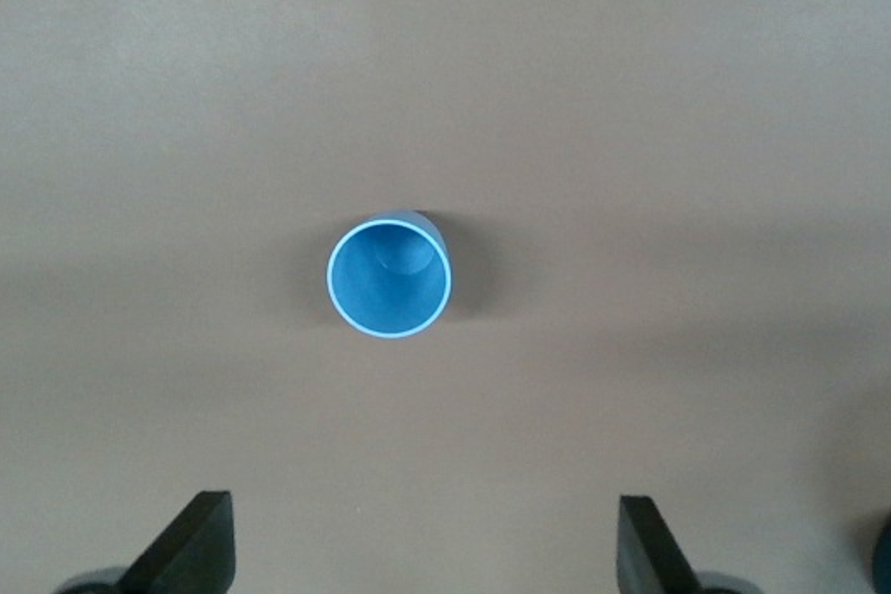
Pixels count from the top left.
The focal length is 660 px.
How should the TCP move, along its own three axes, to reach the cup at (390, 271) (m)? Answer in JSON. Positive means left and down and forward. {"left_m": 0.052, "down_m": -0.020, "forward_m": 0.357}
